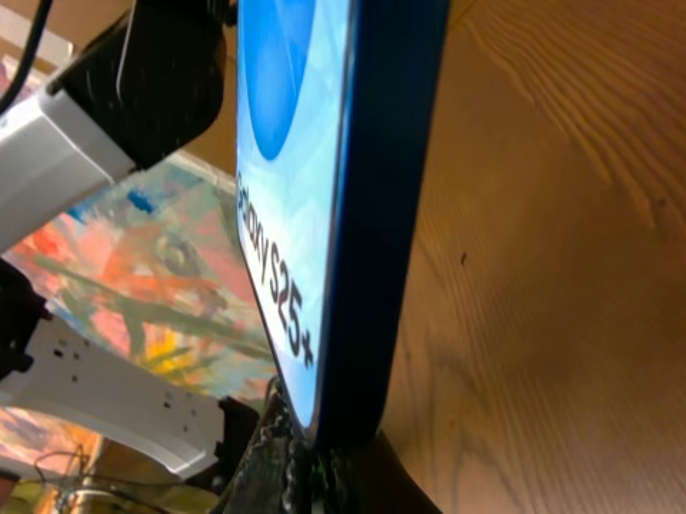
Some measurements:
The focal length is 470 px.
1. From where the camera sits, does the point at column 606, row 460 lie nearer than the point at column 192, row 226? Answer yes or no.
yes
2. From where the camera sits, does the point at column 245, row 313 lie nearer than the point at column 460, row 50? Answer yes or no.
no
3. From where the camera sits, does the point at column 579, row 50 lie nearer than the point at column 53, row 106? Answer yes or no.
no
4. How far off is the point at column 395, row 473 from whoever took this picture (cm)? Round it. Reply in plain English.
The point at column 395, row 473 is at a depth of 6 centimetres.
